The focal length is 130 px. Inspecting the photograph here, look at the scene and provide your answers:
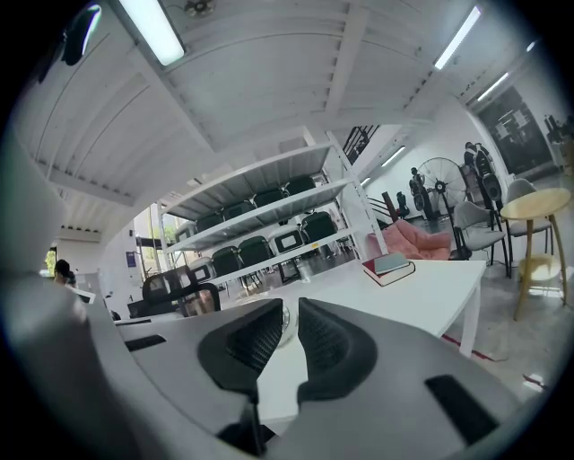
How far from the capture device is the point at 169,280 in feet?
2.140

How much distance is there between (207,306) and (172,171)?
231.3cm

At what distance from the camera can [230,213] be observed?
49.76 inches

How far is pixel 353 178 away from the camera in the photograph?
116.3cm

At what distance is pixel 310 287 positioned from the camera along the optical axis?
1.429 m

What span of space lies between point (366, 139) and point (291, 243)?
5.218 m

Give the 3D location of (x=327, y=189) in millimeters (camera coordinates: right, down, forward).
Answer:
(356, -379, 1172)

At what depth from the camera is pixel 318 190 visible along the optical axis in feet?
3.823

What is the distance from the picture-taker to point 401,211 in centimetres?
438.7

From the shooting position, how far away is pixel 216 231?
1119mm

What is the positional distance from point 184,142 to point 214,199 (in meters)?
1.129

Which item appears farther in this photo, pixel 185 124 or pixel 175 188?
pixel 175 188

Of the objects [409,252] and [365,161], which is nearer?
[409,252]

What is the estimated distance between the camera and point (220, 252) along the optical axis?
127.9 cm

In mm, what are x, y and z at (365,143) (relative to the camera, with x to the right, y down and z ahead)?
(2836, -3233, 4098)

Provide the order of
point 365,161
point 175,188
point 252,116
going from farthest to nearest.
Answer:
1. point 365,161
2. point 175,188
3. point 252,116

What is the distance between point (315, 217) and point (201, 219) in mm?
1154
